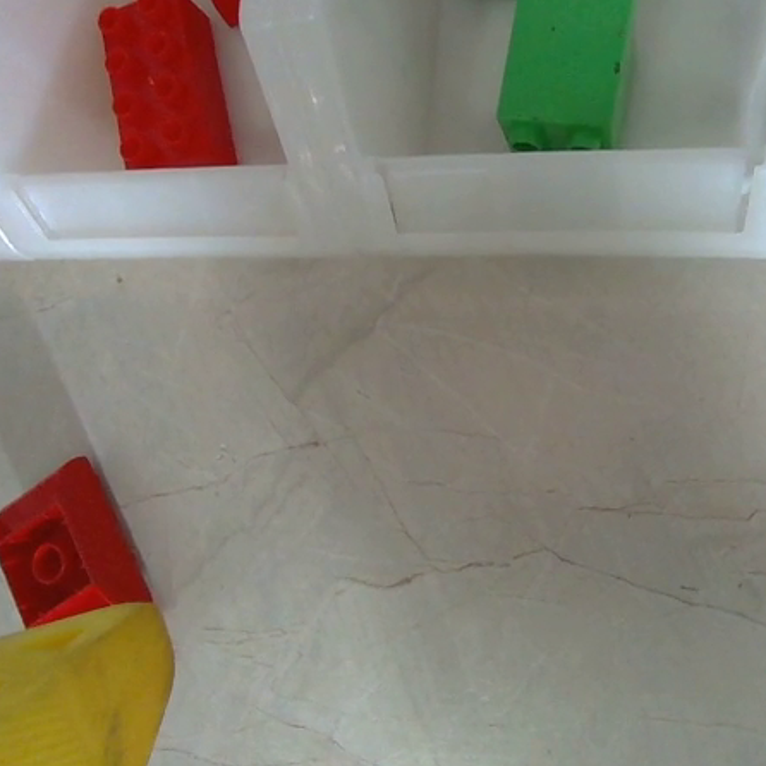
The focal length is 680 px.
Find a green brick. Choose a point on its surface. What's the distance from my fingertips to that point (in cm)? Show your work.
Where the fingertips would meet: at (492, 637), depth ≈ 9.3 cm
Green brick: at (571, 50), depth ≈ 17.9 cm
Ahead = object depth - fingertip depth = 17.9 - 9.3 = 8.6 cm
Right of the fingertips ≈ 2.2 cm
Down from the fingertips ≈ -12.4 cm
Straight-line distance = √(ahead² + right² + down²) = √(8.6² + 2.2² + (-12.4)²) = 15.2 cm
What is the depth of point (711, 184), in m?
0.161
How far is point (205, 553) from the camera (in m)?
0.232
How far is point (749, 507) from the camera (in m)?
0.191
